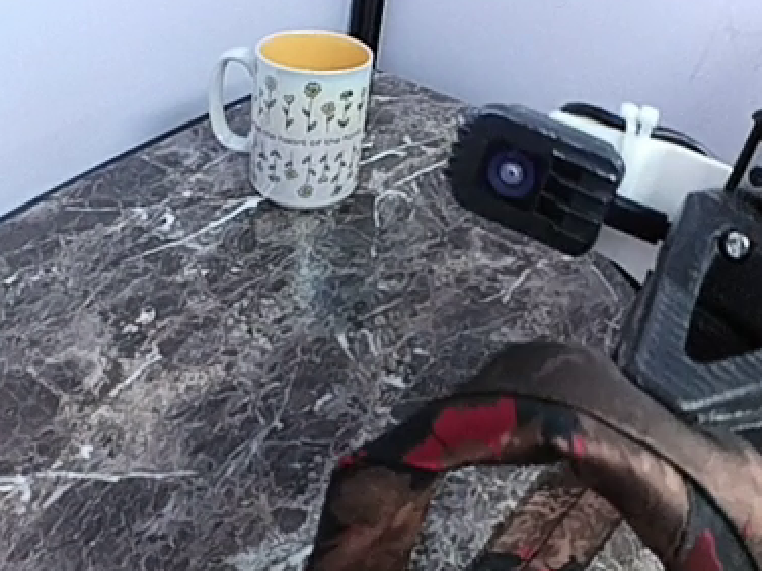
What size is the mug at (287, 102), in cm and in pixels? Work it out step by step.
Actual size ≈ 13.4 cm
Edges: (274, 201), (297, 32)
Size in the image = √((297 − 274)² + (201 − 32)²) = 171 px
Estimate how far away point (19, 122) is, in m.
0.480
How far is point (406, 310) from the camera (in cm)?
46.4
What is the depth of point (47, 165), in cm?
52.5
